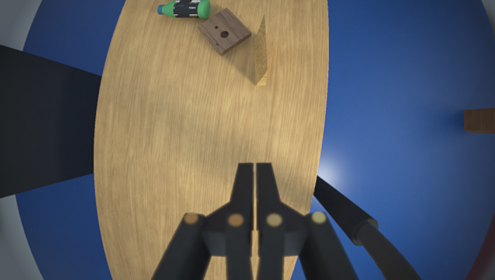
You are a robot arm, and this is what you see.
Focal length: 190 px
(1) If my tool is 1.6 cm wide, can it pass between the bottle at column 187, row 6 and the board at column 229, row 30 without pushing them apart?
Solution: No
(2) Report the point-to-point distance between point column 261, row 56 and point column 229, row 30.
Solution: 13.1 cm
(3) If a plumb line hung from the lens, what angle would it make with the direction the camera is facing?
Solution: 4°
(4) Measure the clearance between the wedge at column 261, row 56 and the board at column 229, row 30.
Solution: 1.4 cm
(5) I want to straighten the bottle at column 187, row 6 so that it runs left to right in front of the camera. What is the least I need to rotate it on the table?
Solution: 12°
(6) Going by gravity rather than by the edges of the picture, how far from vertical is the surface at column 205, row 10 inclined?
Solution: 1°
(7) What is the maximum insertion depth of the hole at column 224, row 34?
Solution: 1.7 cm
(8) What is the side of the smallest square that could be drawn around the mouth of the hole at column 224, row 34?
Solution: 2.1 cm
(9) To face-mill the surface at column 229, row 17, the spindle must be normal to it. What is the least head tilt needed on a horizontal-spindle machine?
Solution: 90°
